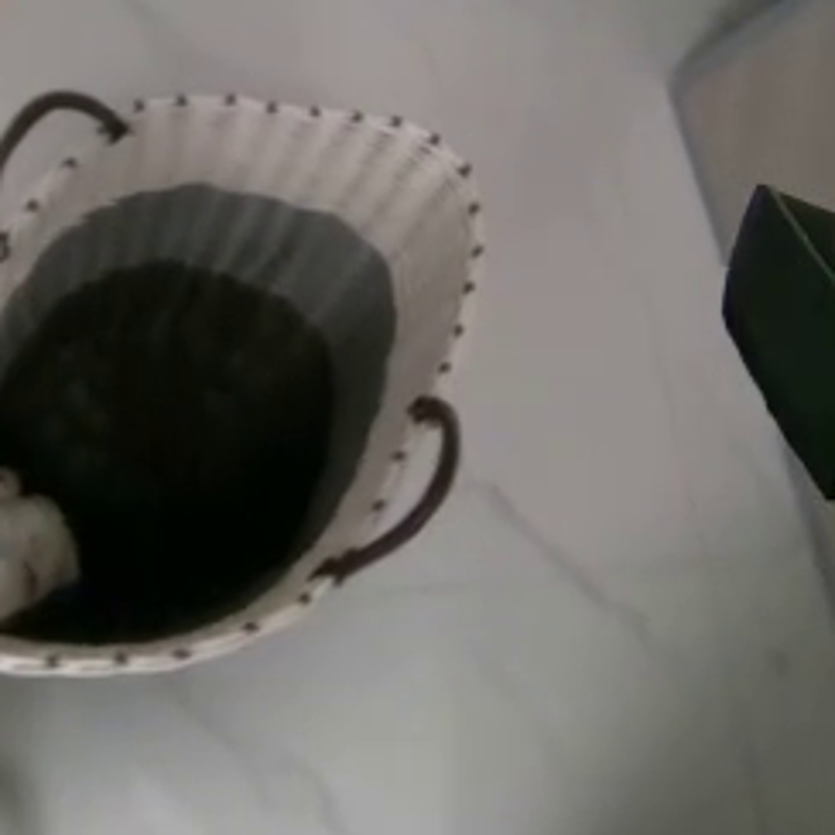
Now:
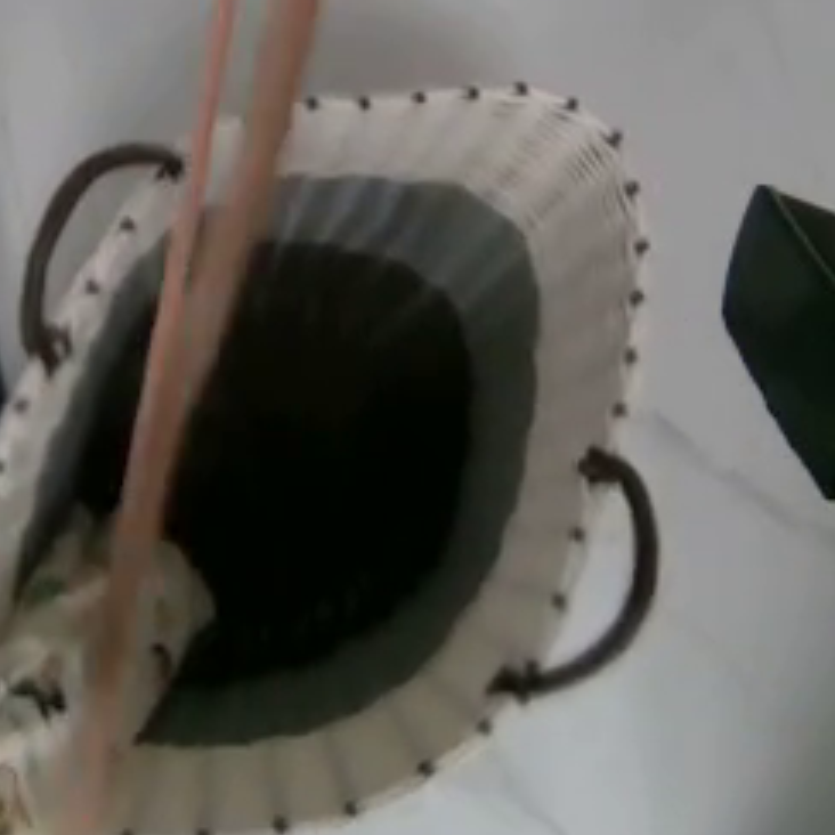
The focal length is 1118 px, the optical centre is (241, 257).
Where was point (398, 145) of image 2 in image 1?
[295, 161]
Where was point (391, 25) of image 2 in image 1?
hidden
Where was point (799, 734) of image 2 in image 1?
[596, 800]
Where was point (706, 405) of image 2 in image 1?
[538, 488]
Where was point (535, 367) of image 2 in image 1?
[386, 370]
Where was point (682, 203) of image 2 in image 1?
[533, 313]
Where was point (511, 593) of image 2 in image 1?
[342, 524]
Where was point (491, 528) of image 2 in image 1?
[333, 500]
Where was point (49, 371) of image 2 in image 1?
out of view
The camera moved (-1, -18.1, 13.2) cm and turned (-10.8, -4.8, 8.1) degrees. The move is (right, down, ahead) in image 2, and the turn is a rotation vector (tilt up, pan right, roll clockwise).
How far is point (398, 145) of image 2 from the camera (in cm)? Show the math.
Same point in image 1: (295, 161)
Lens distortion: small
Without the rotation = (295, 161) rotated by (10.8, 4.8, -8.1) degrees = (363, -72)
Shift in y = -72 - 145 = -217 px
Pixels from centre = -72 - 257 = -329 px
Depth = (focal length * move down - pixels from centre * move ahead) / shift = (1118 * (-18.1) - (-329) * 13.2) / (-217) = (-20235.8 - (-4342.8)) / (-217) = -15893 / (-217) = 73.2 cm
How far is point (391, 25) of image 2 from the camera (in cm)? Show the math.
Same point in image 1: hidden, so can't triangulate
Estimated depth: about 114.3 cm
